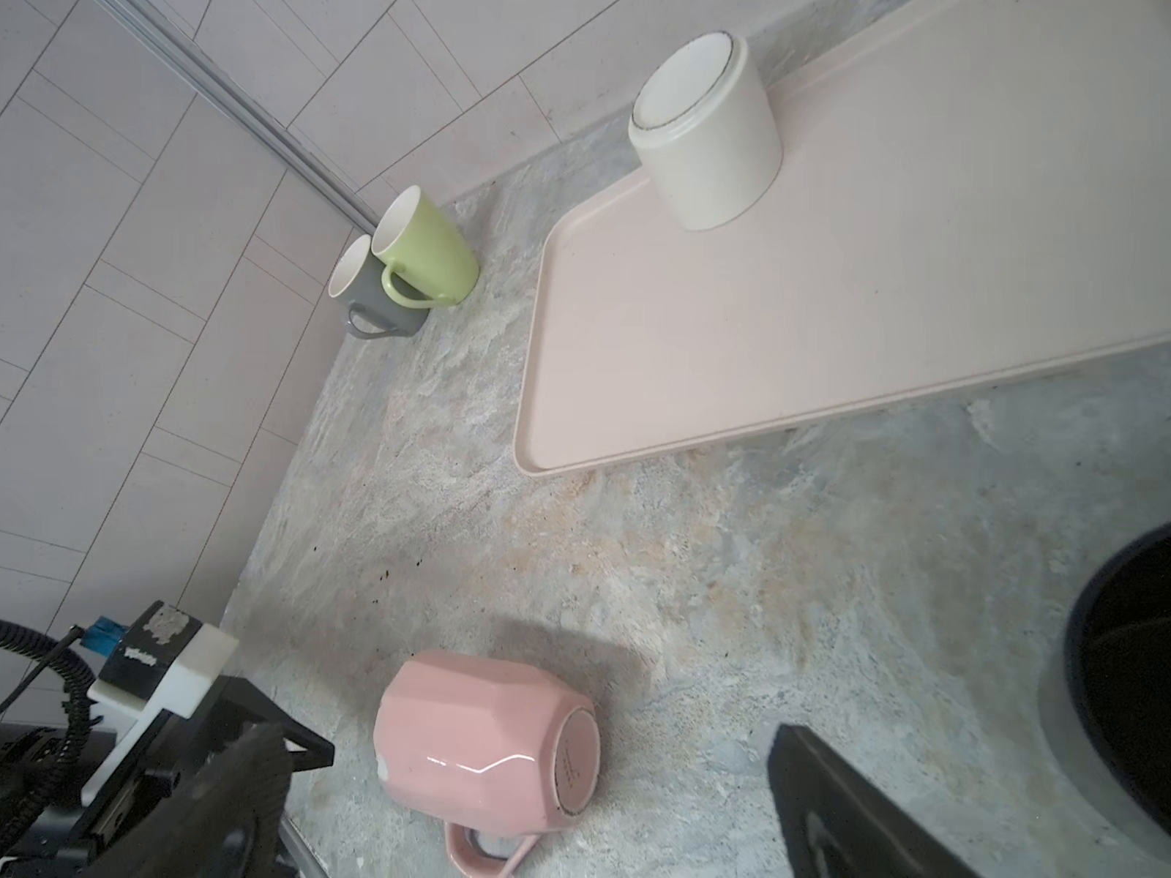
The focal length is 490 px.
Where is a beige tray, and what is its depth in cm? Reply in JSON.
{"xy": [1000, 221], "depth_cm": 25.5}
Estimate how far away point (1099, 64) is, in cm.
25.5
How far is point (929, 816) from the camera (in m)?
0.19
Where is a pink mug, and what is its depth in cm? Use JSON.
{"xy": [484, 733], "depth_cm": 25.9}
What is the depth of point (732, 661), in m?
0.26
